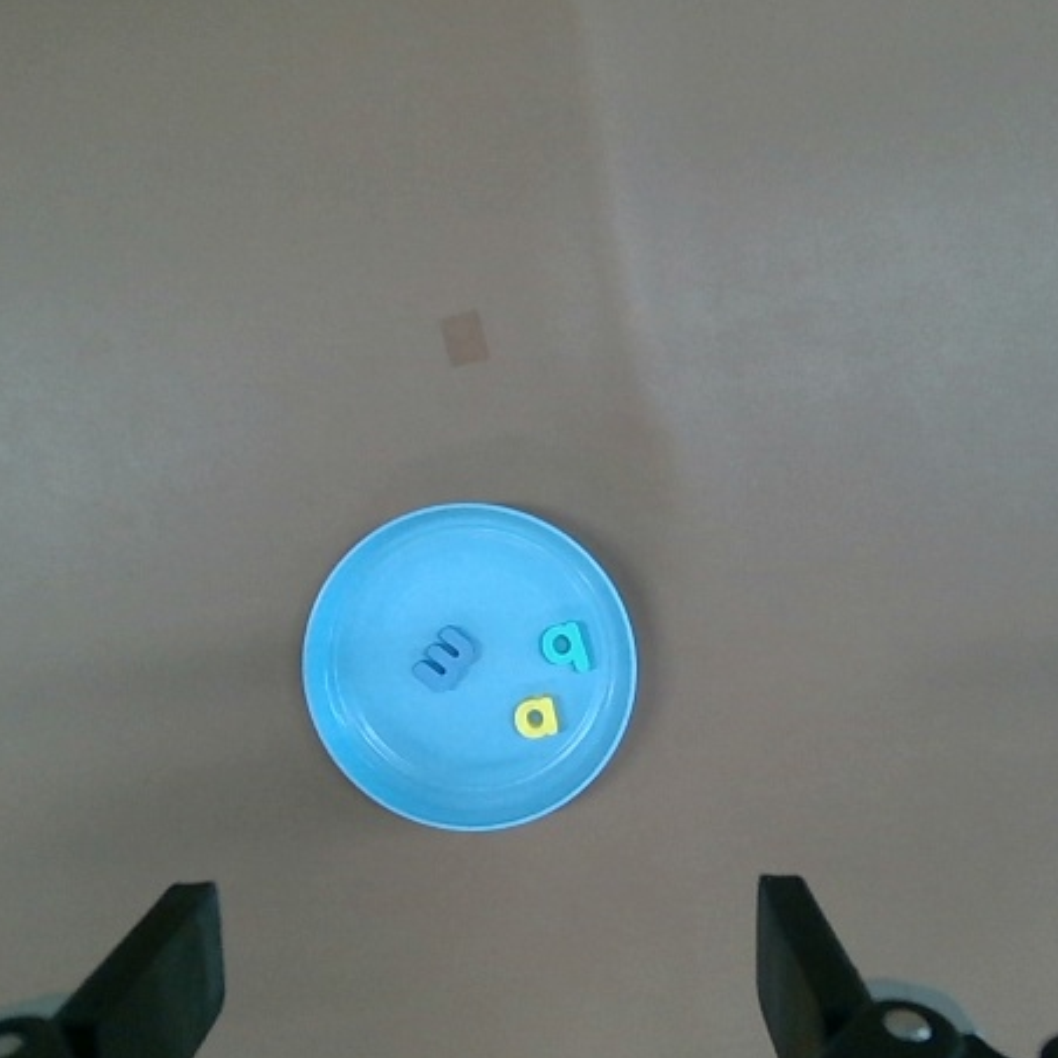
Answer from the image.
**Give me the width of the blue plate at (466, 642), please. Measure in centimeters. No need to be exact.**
approx. 20 centimeters

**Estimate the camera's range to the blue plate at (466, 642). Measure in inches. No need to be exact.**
approx. 22 inches

